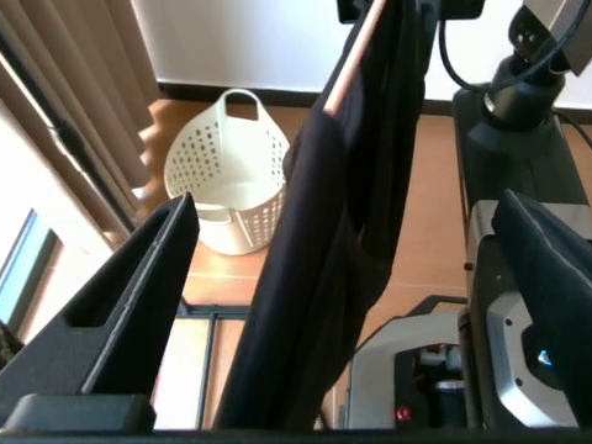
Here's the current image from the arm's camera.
closest between the spot at 40,170 and the spot at 195,364: the spot at 40,170
the spot at 513,368 compared to the spot at 68,218, nearer: the spot at 513,368
nearest pick (the spot at 204,378, the spot at 278,93): the spot at 204,378
est. distance the spot at 68,218 to the spot at 195,364: 21.9 inches
the spot at 201,91 z-depth: 68.3 inches
spatial distance the spot at 513,368 to the spot at 278,93: 60.5 inches
